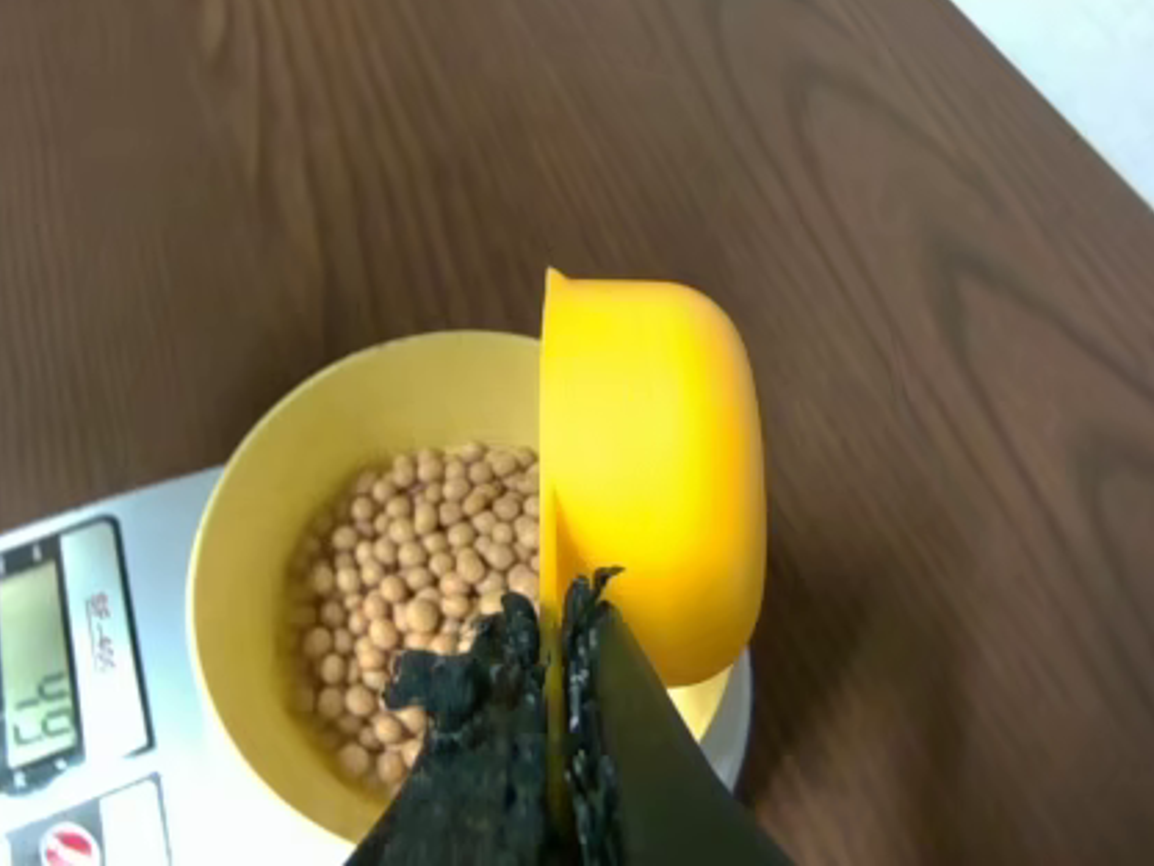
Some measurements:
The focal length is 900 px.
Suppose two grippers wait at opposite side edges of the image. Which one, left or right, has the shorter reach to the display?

left

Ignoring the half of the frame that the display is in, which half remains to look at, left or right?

right

